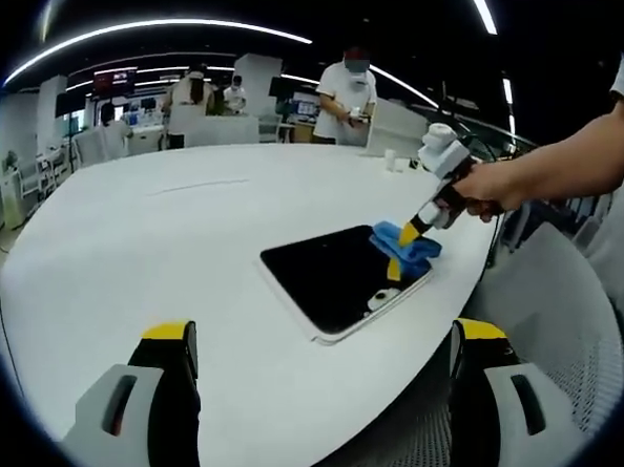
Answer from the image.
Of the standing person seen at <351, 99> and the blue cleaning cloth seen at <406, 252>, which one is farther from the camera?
The standing person, by depth.
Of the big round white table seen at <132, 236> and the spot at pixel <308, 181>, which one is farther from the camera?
The spot at pixel <308, 181>, by depth.
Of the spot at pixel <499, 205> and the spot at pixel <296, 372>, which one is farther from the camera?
The spot at pixel <499, 205>, by depth.
